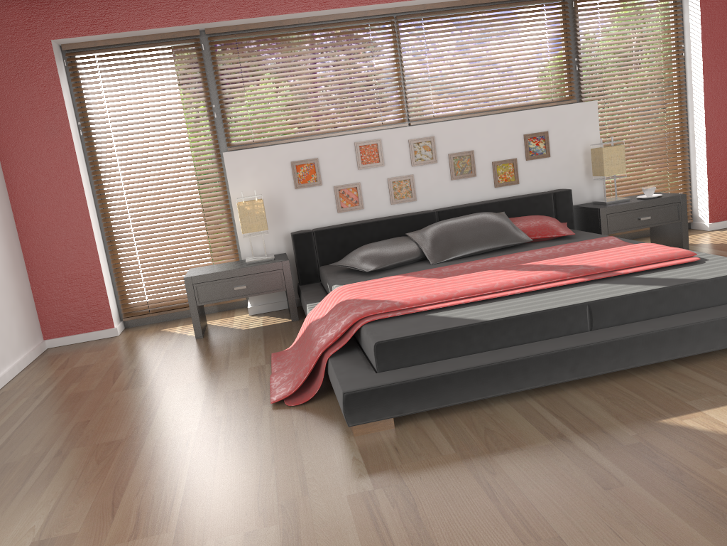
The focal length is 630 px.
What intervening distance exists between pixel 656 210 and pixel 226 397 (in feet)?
11.3

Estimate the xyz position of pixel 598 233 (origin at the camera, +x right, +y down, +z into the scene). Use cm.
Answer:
(174, -29, 465)

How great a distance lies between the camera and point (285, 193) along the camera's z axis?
4.61m

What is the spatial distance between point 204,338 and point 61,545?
230 cm

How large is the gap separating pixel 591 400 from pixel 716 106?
3.93m

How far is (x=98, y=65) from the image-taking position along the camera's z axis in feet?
14.9

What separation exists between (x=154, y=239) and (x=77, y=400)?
1750 mm

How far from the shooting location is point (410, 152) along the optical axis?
186 inches

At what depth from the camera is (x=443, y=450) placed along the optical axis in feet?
7.19

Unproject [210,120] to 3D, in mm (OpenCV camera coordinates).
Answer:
(-1153, -1148, 4745)

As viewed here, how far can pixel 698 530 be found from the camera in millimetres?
1583

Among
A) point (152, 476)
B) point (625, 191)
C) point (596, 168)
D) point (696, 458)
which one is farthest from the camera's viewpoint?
point (625, 191)

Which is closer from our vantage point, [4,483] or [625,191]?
[4,483]

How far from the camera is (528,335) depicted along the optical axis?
2.60m

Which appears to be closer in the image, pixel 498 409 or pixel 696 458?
pixel 696 458

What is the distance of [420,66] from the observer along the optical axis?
4.92 meters

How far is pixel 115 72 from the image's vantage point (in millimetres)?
4596

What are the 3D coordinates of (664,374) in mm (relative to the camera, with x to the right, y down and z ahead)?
(1224, 411, 2557)

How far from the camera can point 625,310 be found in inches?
105

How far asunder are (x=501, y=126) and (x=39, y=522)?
396 cm

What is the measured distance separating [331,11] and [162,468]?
3.51 metres

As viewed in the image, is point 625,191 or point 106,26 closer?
point 106,26

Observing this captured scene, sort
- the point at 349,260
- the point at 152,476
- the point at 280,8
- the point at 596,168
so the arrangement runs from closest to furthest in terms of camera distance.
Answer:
the point at 152,476, the point at 349,260, the point at 280,8, the point at 596,168
